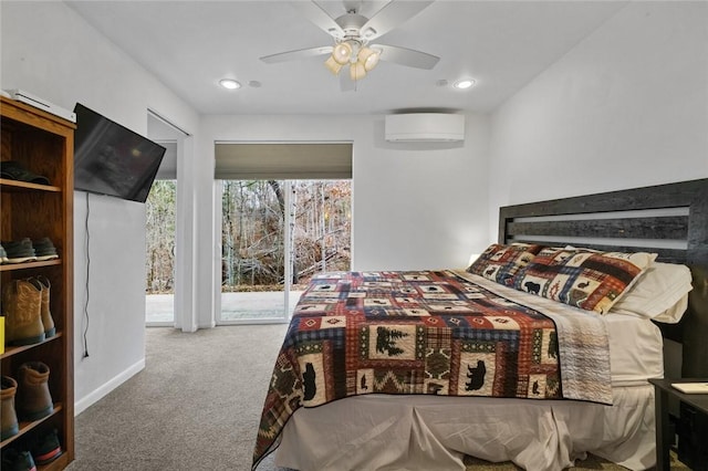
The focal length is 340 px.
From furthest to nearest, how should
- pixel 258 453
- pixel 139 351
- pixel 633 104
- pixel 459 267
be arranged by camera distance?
pixel 459 267, pixel 139 351, pixel 633 104, pixel 258 453

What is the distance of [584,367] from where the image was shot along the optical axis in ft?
5.24

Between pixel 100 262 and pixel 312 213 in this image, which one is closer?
pixel 100 262

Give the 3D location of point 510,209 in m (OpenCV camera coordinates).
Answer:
(1.60, -0.27, 3.47)

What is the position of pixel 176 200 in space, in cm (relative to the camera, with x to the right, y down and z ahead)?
(-206, -40, 394)

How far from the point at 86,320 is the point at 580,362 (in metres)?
2.95

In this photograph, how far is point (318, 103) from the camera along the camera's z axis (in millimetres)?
3658

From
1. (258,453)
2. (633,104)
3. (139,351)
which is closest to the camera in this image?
(258,453)

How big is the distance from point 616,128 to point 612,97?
213 mm

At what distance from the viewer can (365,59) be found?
2.02m

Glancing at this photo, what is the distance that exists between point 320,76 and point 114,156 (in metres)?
1.74

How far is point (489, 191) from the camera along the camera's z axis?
160 inches

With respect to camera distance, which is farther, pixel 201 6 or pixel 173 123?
pixel 173 123

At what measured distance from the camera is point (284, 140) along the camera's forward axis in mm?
4043

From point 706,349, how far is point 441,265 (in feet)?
8.50

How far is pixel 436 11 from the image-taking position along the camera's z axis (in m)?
2.12

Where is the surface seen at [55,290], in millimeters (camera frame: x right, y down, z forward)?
(-1490, 274, 1701)

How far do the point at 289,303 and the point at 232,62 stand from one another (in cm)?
268

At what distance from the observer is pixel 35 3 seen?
1.87 meters

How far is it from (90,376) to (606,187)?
370 cm

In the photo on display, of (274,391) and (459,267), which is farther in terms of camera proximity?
(459,267)

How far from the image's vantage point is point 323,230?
14.4 feet

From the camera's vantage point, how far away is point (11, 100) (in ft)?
4.51
